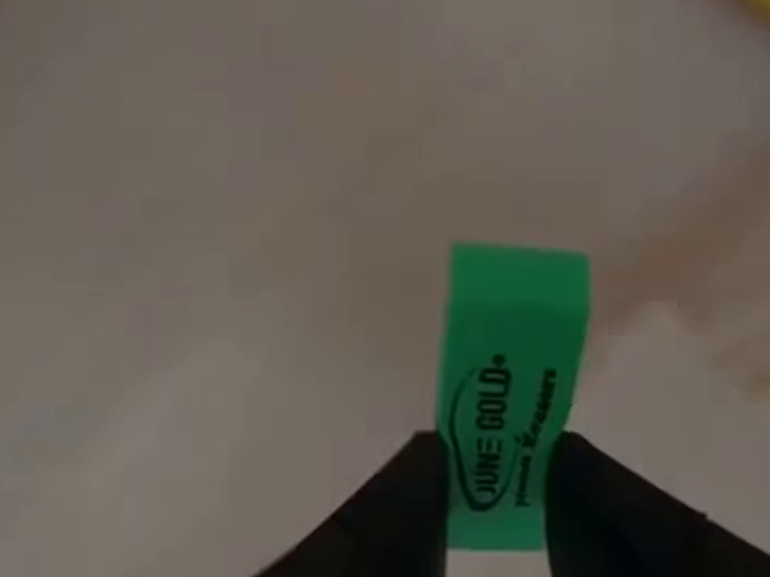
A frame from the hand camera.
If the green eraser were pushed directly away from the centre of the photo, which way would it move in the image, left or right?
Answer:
Right.
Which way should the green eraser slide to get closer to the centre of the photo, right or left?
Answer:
Left.
